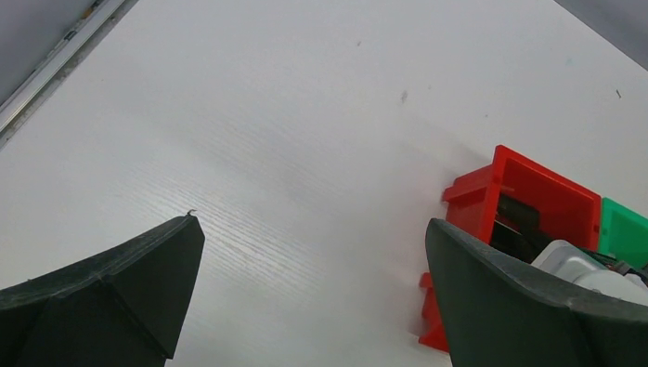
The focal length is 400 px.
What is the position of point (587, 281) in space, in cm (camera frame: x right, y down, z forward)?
(13.4, 5.0, 20.3)

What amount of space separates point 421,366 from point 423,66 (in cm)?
30.6

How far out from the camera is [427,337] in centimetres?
33.5

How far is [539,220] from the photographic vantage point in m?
0.416

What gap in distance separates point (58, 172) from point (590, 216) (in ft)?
1.496

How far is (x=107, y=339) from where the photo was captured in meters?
0.088

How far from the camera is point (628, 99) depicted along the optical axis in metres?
0.532

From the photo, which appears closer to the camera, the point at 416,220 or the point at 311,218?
the point at 311,218

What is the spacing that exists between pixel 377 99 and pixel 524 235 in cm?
19.5

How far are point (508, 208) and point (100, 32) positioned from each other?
0.417 metres

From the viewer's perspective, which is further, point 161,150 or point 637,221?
point 637,221

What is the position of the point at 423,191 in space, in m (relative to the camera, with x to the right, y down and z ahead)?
(0.101, 0.008, 0.406)

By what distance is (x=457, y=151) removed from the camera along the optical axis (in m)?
0.430

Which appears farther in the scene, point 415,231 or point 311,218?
point 415,231

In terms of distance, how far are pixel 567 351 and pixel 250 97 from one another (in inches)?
13.71

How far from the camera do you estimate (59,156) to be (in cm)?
31.6

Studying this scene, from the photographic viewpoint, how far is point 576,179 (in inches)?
18.58

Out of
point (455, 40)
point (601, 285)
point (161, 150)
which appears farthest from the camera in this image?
point (455, 40)

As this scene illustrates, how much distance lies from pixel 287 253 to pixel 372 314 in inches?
3.73

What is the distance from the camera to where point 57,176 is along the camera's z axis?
31.2 cm

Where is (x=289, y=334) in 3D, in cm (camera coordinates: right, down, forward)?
(-2.9, 12.5, 33.6)

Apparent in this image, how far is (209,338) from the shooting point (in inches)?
12.50

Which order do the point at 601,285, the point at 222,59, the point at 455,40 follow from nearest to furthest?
the point at 601,285 < the point at 222,59 < the point at 455,40
